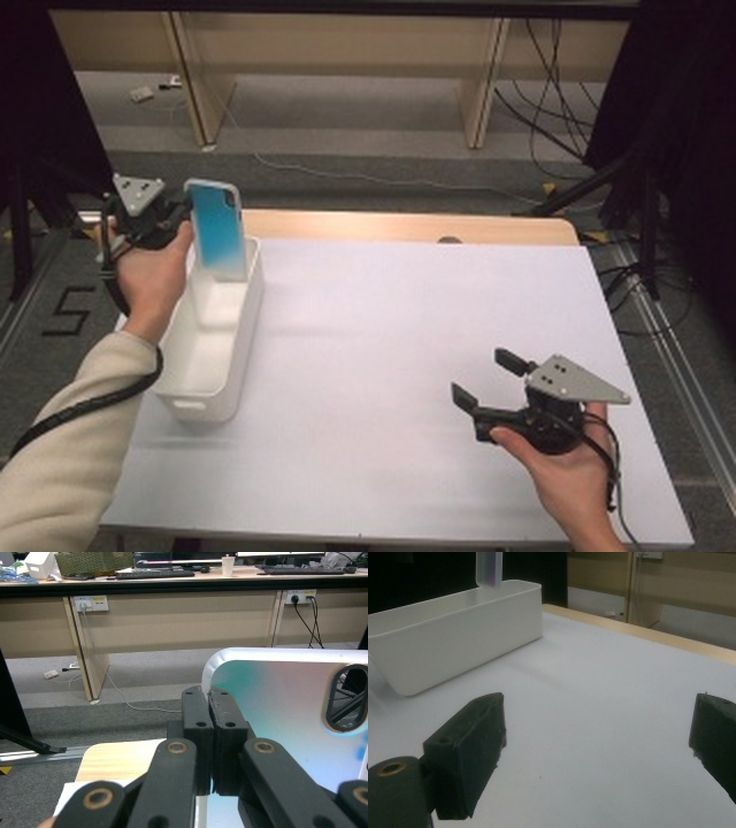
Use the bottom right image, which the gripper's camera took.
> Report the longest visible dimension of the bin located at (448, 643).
25.9 centimetres
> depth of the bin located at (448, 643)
34.8 centimetres
